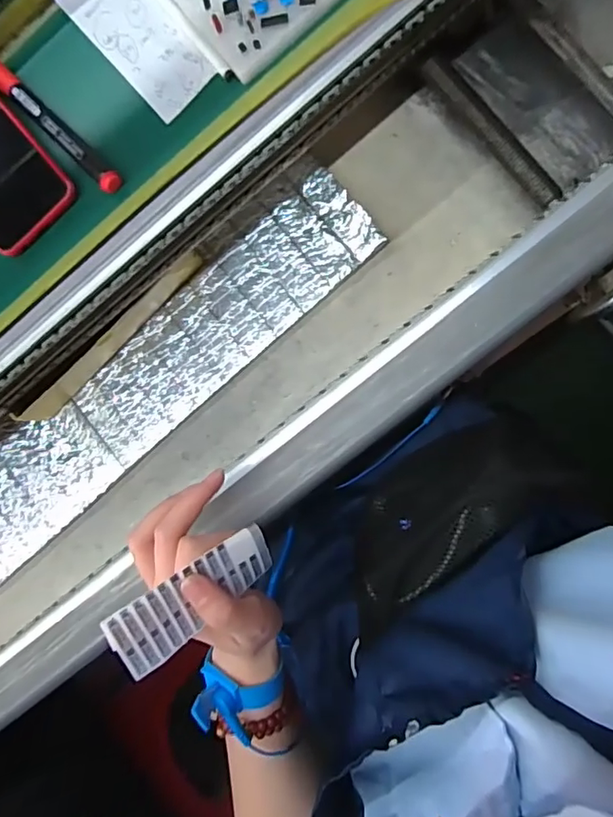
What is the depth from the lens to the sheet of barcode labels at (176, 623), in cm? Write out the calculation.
Edges: (113, 652), (268, 548)
True size across the view ≈ 9.8 cm
Apparent size = √((268 − 113)² + (652 − 548)²) = 187 px
Focal length ≈ 520 px
Distance = focal length × true size / apparent size = 520 × 9.8 / 187 = 27.3 cm
